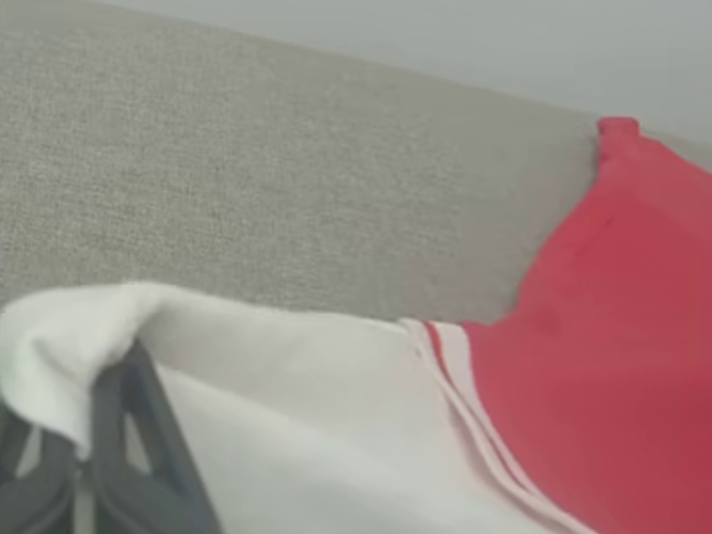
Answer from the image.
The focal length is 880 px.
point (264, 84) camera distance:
41.1 cm
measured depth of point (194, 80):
38.9 cm
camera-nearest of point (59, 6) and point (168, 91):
point (168, 91)
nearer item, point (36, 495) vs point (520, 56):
point (36, 495)
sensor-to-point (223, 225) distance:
29.4 cm
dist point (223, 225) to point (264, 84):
13.7 cm
